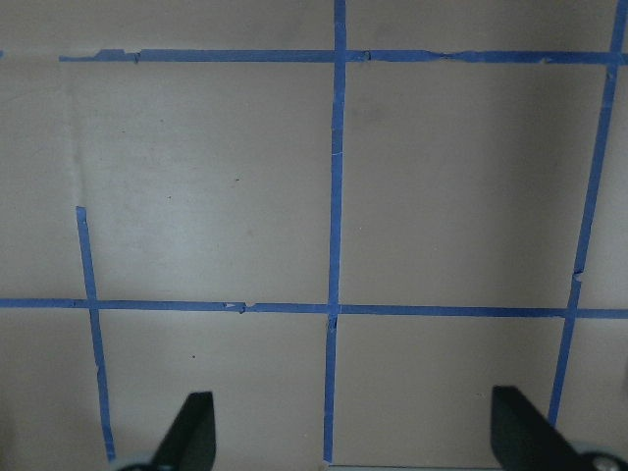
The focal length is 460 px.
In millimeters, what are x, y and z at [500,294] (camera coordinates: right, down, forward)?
(185, 60, 458)

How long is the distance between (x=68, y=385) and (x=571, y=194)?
555mm

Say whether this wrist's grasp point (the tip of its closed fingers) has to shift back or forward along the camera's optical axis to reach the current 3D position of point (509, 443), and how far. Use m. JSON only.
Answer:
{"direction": "back", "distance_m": 0.029}

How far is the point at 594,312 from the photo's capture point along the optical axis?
460 millimetres

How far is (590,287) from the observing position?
45.3 cm

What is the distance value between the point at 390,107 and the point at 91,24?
0.894ft

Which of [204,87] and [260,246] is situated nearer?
[204,87]

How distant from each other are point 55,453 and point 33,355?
12.9 centimetres

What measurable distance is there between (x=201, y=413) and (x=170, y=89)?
1.146 ft

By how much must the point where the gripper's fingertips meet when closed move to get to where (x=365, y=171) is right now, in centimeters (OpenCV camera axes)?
(3.4, -11.8, 26.7)

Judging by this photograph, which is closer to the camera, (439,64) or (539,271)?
(439,64)

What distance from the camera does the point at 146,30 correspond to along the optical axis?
15.68 inches

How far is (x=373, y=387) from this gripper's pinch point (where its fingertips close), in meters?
0.35

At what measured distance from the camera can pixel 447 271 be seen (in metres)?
0.45

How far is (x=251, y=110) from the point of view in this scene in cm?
41.5

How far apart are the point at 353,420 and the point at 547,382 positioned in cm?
21.0

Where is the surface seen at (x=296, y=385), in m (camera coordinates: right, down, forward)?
(-0.021, 0.162, 0.493)

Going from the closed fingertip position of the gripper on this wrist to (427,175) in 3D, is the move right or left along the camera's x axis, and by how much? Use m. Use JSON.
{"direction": "right", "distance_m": 0.092}

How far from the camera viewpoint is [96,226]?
449 mm

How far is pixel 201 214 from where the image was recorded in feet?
1.45

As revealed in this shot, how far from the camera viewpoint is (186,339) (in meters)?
0.48

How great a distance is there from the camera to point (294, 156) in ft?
1.40

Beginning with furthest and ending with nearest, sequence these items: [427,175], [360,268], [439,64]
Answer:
1. [360,268]
2. [427,175]
3. [439,64]

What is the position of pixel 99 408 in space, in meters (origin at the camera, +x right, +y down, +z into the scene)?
(-0.241, 0.193, 0.507)

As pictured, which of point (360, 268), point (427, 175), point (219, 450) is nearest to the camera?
point (427, 175)

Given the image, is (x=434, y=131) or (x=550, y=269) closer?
(x=434, y=131)

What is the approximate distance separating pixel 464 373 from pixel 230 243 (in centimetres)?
28.1
